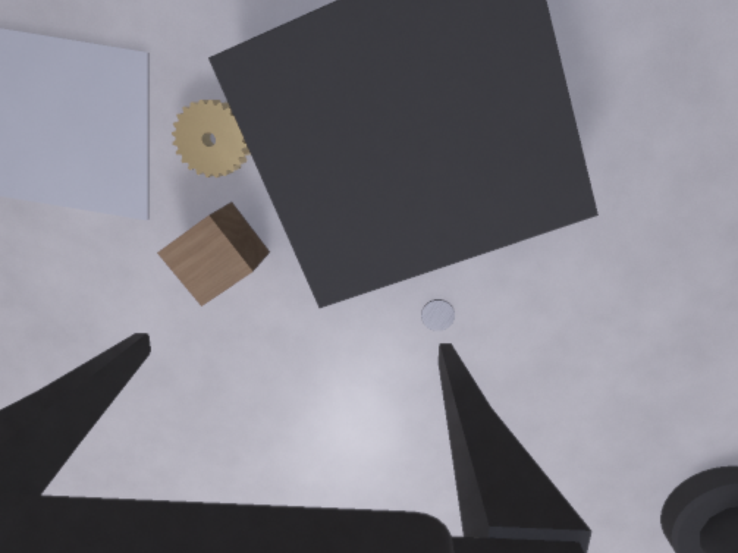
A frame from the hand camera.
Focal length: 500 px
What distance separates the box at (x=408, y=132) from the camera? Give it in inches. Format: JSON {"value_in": 9.7}
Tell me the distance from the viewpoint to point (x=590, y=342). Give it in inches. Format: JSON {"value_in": 13.4}
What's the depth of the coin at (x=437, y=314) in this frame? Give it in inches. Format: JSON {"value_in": 13.3}
